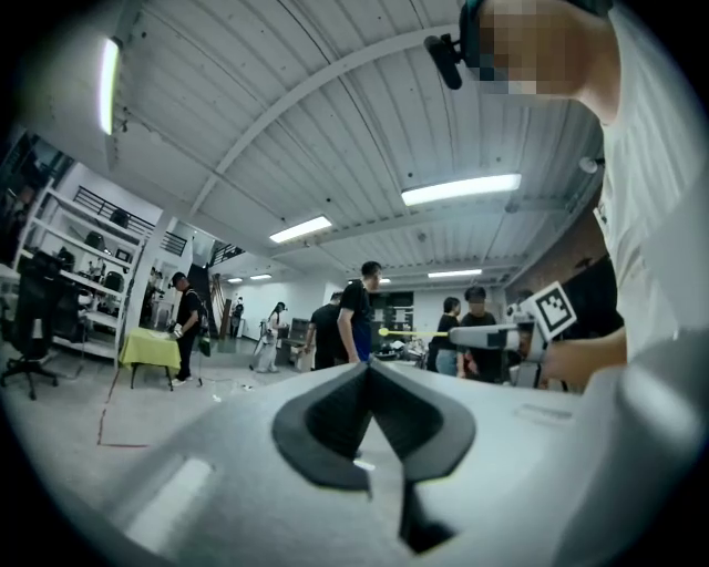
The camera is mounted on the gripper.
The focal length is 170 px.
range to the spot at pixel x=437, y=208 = 2.33 metres.
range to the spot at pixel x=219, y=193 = 2.10 metres.
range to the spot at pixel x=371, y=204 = 2.42 metres.
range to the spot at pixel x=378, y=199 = 2.31 metres.
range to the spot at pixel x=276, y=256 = 3.89 metres.
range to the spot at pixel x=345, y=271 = 5.27 metres.
